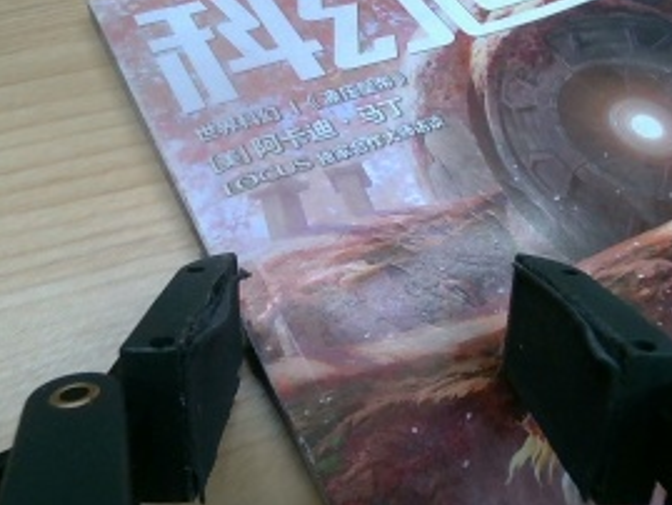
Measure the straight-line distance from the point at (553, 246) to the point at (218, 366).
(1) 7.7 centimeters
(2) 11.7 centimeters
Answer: (1) 7.7 centimeters
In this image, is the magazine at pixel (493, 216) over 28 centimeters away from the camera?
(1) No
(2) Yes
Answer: (1) No
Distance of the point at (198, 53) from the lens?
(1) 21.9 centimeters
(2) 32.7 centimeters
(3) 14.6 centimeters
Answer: (3) 14.6 centimeters
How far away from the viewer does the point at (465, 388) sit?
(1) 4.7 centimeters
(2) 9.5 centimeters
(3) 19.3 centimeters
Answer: (2) 9.5 centimeters
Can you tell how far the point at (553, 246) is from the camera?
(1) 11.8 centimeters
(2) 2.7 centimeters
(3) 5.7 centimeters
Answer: (1) 11.8 centimeters
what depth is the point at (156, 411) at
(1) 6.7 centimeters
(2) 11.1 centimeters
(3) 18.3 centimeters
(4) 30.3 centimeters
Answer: (1) 6.7 centimeters
